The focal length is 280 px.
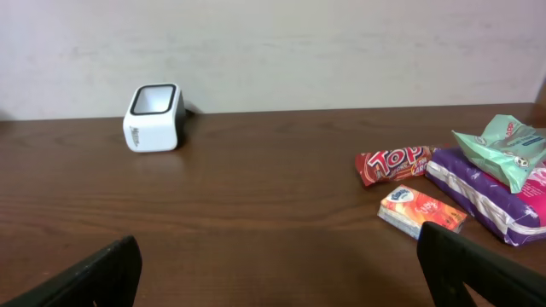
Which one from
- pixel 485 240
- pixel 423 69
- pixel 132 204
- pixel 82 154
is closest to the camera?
pixel 485 240

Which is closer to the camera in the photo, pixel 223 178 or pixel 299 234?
pixel 299 234

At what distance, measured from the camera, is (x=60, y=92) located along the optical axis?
583 millimetres

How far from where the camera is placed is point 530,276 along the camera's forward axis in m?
0.061

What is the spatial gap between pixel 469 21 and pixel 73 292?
0.671m

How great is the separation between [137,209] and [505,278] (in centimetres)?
37.7

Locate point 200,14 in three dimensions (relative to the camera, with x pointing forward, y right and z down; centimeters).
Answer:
(49.8, -12.7, -25.0)

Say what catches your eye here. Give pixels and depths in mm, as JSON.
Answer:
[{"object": "pale wall", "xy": [342, 43], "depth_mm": 531}]

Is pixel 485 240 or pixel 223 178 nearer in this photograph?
pixel 485 240

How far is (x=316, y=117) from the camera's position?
587 millimetres

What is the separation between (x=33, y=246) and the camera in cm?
31.1

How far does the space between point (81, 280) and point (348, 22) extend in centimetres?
55.4

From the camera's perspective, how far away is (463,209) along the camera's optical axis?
0.331 meters

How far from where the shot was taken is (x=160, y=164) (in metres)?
0.453

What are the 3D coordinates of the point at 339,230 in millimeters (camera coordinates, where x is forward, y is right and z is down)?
(314, 79, 89)

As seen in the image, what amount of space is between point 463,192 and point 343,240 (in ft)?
0.517

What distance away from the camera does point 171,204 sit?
36.5 centimetres

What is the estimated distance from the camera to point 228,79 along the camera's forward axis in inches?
22.34
